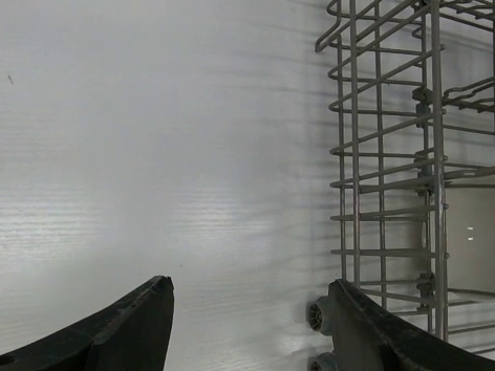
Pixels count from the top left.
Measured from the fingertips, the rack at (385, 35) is 323mm away.
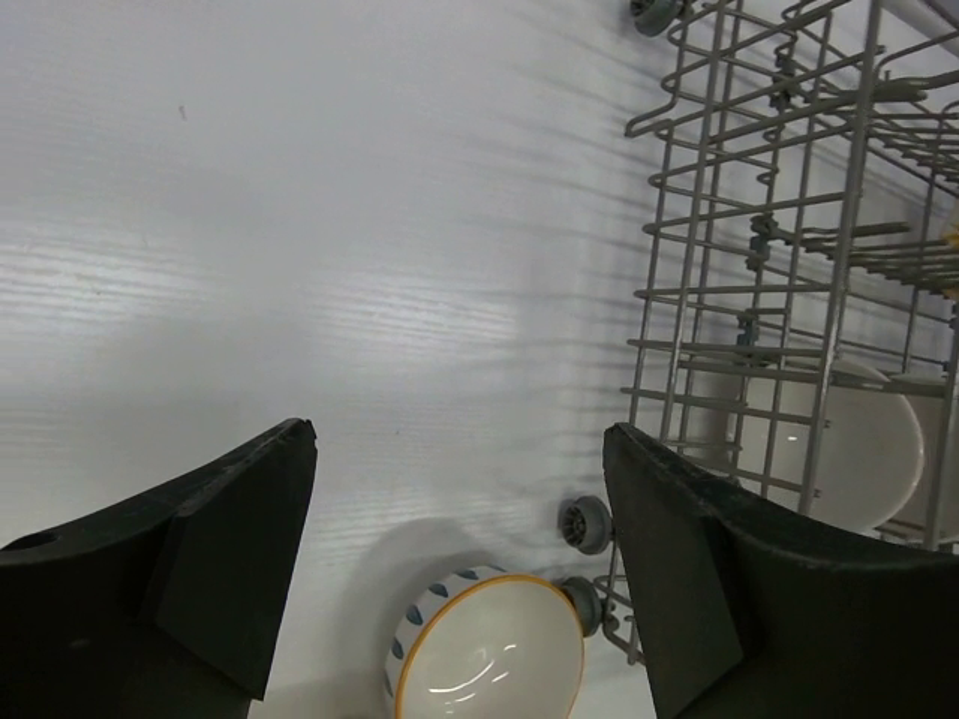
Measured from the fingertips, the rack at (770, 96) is 398mm away.
